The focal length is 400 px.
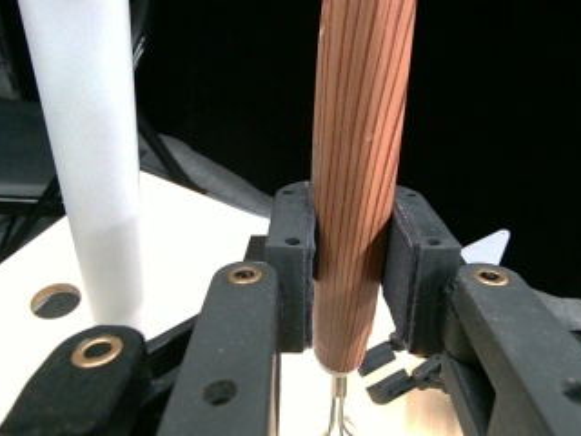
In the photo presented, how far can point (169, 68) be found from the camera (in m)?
1.475

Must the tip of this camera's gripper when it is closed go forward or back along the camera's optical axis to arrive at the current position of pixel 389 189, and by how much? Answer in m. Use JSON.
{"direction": "back", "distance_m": 0.018}

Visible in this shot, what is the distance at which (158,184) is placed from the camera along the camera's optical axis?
641mm

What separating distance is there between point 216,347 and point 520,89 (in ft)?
4.000

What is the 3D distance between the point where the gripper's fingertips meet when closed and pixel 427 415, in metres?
0.419

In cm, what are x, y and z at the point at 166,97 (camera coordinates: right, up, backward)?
(-47.7, 46.7, -156.3)

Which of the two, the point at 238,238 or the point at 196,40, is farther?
the point at 196,40

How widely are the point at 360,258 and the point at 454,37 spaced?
3.676ft

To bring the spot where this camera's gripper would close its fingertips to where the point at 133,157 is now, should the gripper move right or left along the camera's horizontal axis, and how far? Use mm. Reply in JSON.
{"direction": "left", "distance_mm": 58}

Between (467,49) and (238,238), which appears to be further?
(467,49)

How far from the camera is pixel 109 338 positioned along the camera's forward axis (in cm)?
6.3

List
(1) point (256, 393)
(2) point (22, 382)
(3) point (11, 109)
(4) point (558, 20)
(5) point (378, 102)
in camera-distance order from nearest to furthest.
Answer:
(1) point (256, 393)
(5) point (378, 102)
(2) point (22, 382)
(4) point (558, 20)
(3) point (11, 109)

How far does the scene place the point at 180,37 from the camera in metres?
1.381

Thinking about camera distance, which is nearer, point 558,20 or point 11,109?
point 558,20

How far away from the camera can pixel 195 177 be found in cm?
164.5

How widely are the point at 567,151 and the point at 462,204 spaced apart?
0.351 meters

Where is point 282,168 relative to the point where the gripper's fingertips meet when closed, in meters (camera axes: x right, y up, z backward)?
(-0.047, 0.193, -1.409)

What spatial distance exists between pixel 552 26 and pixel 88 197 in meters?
1.168

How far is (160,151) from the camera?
143.8 centimetres

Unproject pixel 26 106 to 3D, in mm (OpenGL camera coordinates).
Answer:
(-678, 288, -1065)

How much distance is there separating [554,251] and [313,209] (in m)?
1.528

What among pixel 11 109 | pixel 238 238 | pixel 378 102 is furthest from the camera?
pixel 11 109

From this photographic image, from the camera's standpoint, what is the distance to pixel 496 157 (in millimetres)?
1169

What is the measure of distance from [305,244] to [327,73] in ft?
0.117

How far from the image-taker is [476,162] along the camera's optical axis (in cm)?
120.4

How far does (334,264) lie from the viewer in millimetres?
100

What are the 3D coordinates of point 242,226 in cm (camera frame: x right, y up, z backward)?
(-7.2, -1.3, -60.9)
